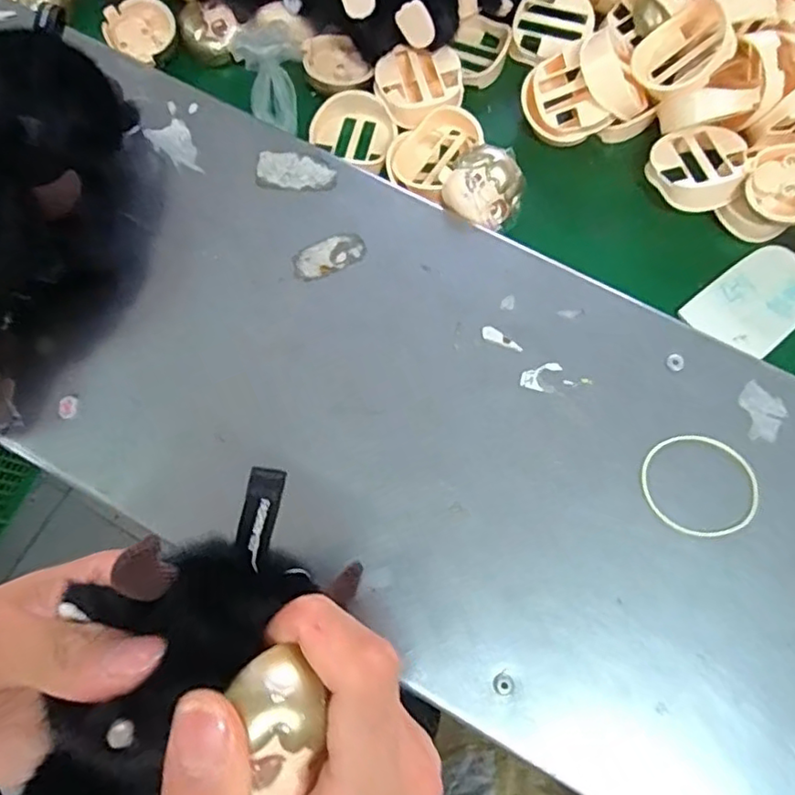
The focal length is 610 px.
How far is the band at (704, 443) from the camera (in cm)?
31.3
